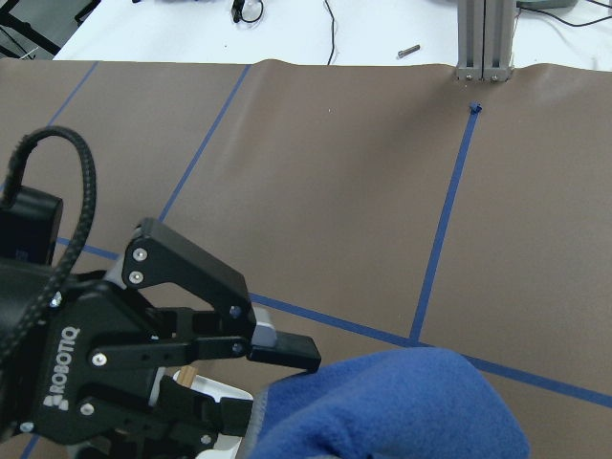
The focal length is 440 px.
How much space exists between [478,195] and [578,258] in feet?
0.410

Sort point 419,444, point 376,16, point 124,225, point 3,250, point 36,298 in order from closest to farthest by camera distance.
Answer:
point 36,298
point 419,444
point 3,250
point 124,225
point 376,16

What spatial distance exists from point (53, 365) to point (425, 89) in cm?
58.8

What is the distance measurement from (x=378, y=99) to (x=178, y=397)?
1.792 ft

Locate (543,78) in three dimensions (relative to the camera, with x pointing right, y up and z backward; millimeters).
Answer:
(310, 196, -579)

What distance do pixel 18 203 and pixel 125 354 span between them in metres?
0.104

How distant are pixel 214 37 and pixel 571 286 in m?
0.961

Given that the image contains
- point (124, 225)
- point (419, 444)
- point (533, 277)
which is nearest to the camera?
point (419, 444)

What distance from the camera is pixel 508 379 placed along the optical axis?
1.371 ft

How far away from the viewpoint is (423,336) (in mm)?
462

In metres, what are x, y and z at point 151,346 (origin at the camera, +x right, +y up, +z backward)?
(-0.066, -0.051, -0.189)

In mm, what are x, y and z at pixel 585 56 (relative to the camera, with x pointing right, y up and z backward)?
(432, 266, -683)

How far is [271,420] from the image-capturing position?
0.655 ft

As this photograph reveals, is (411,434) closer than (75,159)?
Yes

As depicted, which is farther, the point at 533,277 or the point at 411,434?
the point at 533,277

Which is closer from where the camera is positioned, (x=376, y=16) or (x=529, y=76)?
(x=529, y=76)

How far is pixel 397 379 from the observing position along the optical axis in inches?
8.05

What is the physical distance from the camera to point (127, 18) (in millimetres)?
1275

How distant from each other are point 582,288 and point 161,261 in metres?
0.423

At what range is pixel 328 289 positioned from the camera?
20.60 inches

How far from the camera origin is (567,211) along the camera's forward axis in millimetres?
481

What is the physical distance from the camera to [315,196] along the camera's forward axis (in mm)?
599

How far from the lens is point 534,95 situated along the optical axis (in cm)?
57.2
